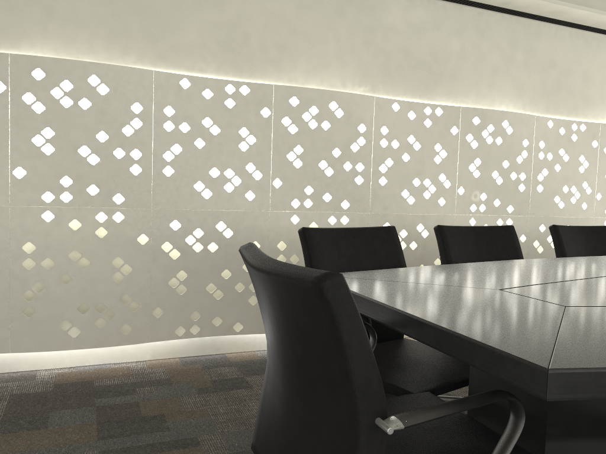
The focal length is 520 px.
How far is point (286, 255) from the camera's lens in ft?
9.17

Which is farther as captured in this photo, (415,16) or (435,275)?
(415,16)

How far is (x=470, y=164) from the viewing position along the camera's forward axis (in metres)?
3.21

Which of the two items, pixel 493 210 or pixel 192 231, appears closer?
pixel 192 231

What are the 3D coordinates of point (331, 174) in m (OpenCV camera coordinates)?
(0.16, -0.29, 2.87)

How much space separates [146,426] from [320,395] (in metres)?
1.31

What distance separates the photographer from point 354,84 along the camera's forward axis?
2.94 meters

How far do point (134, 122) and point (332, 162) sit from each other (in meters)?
1.04

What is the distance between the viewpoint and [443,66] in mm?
3153

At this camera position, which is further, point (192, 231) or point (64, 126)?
point (192, 231)

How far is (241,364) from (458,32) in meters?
2.31

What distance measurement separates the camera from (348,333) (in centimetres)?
72

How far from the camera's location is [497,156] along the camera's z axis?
10.8ft

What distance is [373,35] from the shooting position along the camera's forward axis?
2.96 metres

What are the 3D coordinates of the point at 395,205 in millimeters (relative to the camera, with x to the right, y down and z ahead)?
(531, -124, 3010)

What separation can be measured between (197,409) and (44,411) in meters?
0.57

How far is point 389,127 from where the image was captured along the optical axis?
298 centimetres

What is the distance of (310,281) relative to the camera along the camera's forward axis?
727 millimetres

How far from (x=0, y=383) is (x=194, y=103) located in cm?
152

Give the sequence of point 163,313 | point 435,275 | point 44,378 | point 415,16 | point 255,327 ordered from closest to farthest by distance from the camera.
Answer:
point 435,275 → point 44,378 → point 163,313 → point 255,327 → point 415,16

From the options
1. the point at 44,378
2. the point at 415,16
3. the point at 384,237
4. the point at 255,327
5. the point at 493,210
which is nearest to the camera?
the point at 384,237

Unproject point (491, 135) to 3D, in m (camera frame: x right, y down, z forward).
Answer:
(1.16, -0.56, 3.24)

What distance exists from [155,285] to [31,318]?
21.6 inches
